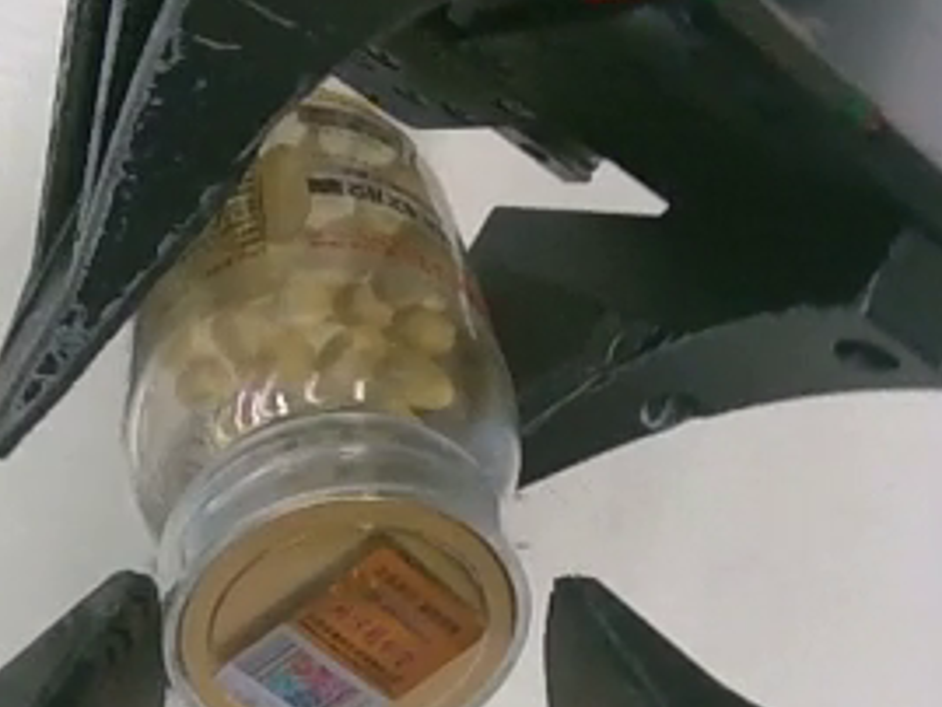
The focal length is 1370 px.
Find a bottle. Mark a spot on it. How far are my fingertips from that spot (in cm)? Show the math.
Where the fingertips would meet: pixel (359, 609), depth ≈ 14.9 cm
Bottle: pixel (323, 453), depth ≈ 14.3 cm
Forward = object depth − fingertip depth = 14.3 − 14.9 = -0.6 cm
Right of the fingertips ≈ -0.4 cm
Down from the fingertips ≈ -1.7 cm
Straight-line distance = √(forward² + right² + down²) = √((-0.6)² + (-0.4)² + (-1.7)²) = 1.8 cm
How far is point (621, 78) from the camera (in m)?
0.159
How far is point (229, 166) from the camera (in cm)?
16.2
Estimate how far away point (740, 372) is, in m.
0.175
